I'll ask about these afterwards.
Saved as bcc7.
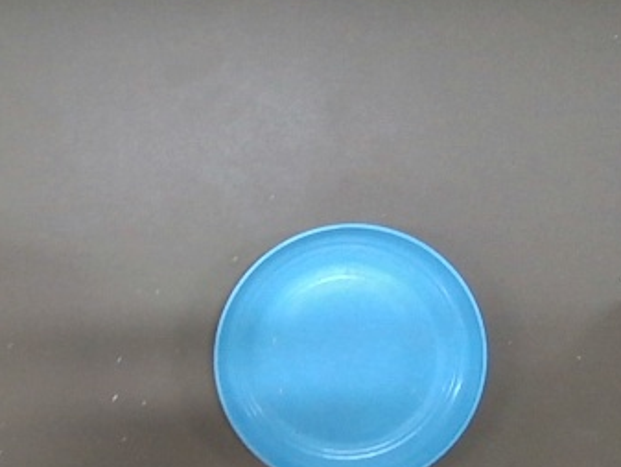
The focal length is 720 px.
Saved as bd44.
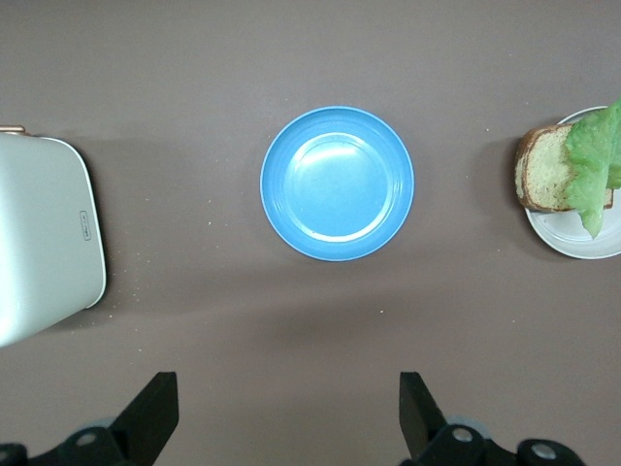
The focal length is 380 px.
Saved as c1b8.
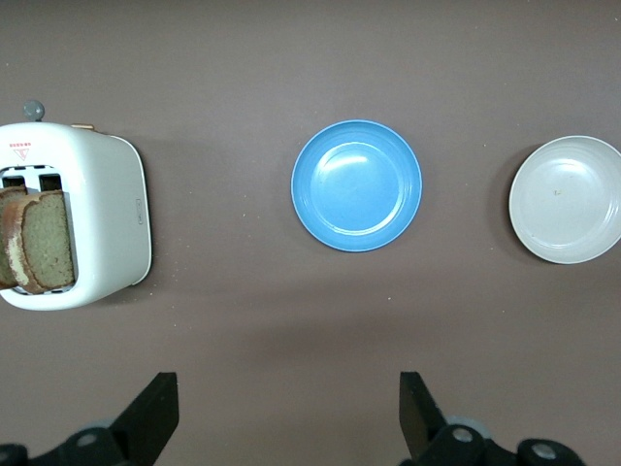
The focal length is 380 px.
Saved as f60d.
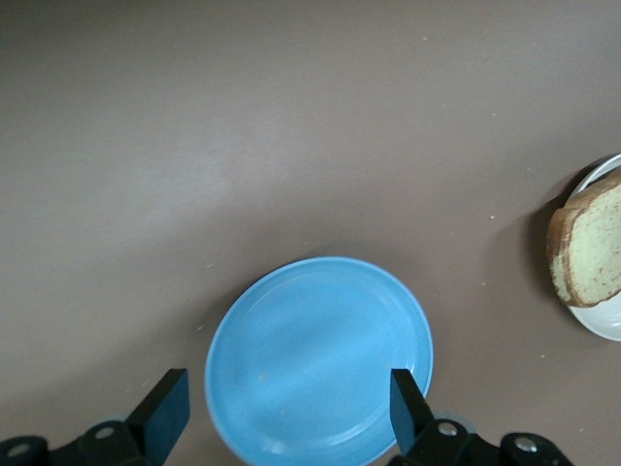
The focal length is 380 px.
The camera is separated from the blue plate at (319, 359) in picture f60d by 337 mm.
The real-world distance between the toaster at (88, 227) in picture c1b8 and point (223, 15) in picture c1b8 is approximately 370 mm.
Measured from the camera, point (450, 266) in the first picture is 530 mm away.
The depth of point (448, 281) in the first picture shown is 536 mm.
